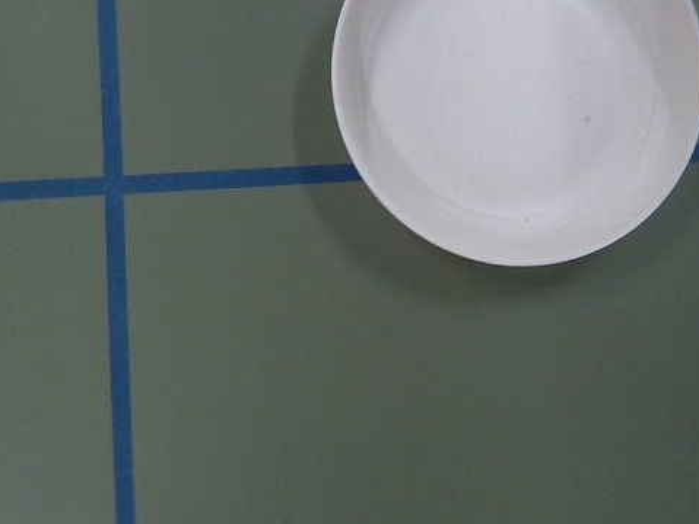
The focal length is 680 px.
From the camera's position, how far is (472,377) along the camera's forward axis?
37.0cm

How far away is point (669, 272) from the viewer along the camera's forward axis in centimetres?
37.4

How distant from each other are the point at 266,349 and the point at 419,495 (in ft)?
0.374

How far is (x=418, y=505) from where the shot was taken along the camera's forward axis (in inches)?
14.52

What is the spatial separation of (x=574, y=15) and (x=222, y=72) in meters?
0.196

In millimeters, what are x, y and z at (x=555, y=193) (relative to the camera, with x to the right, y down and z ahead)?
(112, -37, 364)

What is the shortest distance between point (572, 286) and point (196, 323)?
0.675 feet

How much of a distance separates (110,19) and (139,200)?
0.099m

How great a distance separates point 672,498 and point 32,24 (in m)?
0.432

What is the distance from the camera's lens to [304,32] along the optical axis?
36.7 cm

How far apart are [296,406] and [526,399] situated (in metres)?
0.125

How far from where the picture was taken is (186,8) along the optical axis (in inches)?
14.35

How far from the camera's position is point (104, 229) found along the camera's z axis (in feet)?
1.191

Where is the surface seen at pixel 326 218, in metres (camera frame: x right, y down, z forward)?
(-0.013, -0.024, 0.367)

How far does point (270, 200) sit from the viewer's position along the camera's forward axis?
1.202 feet

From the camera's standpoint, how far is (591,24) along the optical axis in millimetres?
367

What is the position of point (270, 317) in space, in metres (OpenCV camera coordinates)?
(-0.042, 0.030, 0.366)

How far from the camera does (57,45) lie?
1.187 ft
